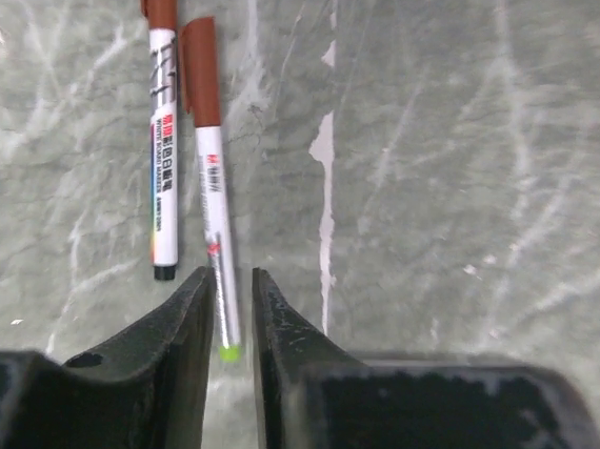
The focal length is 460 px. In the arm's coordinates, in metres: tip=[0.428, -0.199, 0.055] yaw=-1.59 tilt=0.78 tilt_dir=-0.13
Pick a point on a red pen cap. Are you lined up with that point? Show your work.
Red pen cap: at (199, 80)
Where the gripper would land if it went straight down: (227, 253)
Offset right in the image ≈ -0.011 m
Offset up in the image ≈ 0.069 m
Image right, in the arm's axes = (cos(yaw), sin(yaw)) = (cos(-1.59), sin(-1.59)) = (-0.019, -1.000)
Image up, in the arm's axes = (-sin(yaw), cos(yaw)) = (1.000, -0.019)
Move = offset right × image right + offset up × image up = -0.011 × (-0.019, -1.000) + 0.069 × (1.000, -0.019) = (0.069, 0.010) m
Goal = tip + move = (0.428, -0.199) + (0.069, 0.010) = (0.497, -0.189) m
Length of the move = √(0.069² + 0.010²) = 0.070 m
Lined up (within 0.02 m)? 0.070 ≥ 0.02, so no
